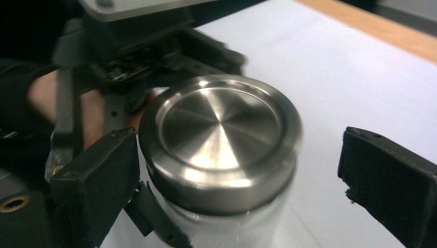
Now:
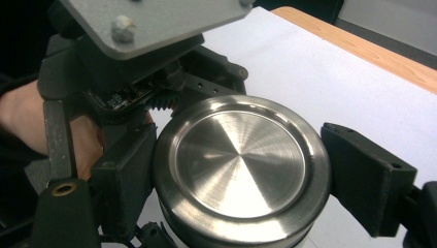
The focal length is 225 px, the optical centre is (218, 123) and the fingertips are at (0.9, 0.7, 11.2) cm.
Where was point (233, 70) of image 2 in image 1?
[229, 56]
